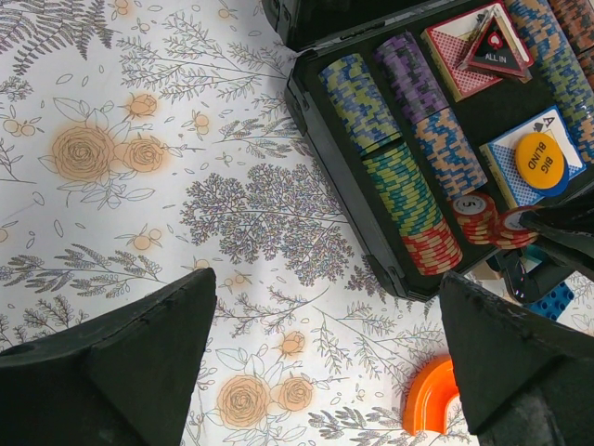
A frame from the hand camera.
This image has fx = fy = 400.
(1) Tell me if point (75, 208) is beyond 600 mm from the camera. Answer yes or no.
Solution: no
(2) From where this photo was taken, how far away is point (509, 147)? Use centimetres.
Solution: 32.2
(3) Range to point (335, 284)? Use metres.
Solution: 0.336
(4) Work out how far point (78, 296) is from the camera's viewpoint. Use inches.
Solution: 11.5
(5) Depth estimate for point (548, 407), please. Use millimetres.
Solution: 69
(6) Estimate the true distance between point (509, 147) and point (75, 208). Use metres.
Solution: 0.342
